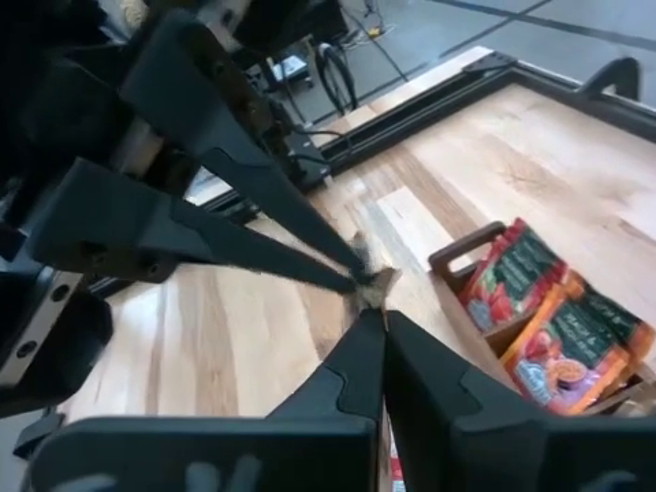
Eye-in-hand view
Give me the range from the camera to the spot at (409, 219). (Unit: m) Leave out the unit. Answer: 0.514
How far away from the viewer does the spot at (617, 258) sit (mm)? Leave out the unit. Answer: 366
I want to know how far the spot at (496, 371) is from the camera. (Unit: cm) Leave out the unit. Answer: 28.8
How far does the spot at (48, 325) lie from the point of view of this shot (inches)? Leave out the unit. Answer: 5.6
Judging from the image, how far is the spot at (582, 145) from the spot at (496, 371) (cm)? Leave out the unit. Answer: 32.5
